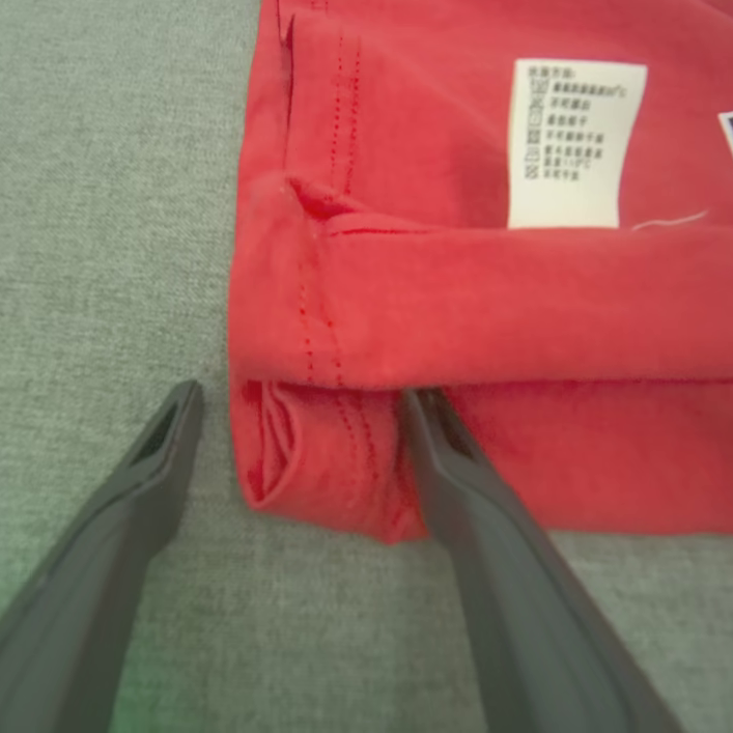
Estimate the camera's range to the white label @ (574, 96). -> approximately 9.6 cm
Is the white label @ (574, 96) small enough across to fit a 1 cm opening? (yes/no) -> no
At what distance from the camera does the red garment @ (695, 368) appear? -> approximately 9.2 cm
